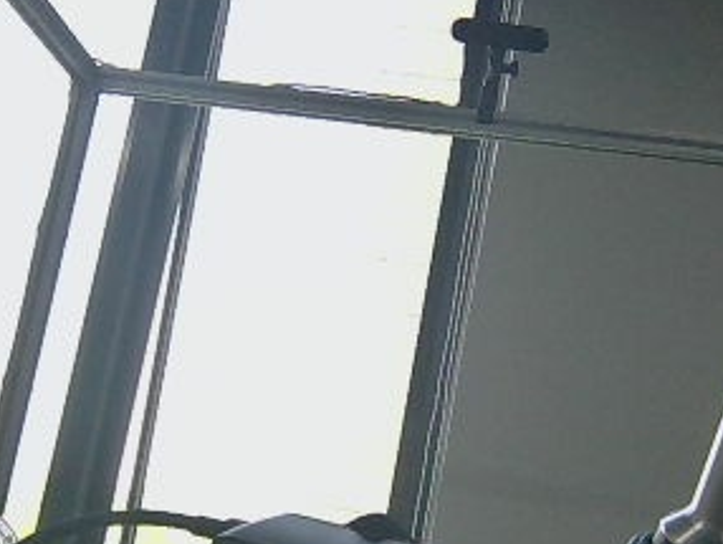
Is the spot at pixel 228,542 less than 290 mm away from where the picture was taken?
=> no
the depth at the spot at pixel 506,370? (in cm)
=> around 251.4 cm
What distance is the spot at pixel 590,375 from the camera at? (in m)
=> around 2.488 m
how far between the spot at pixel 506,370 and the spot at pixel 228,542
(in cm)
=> around 216.3 cm
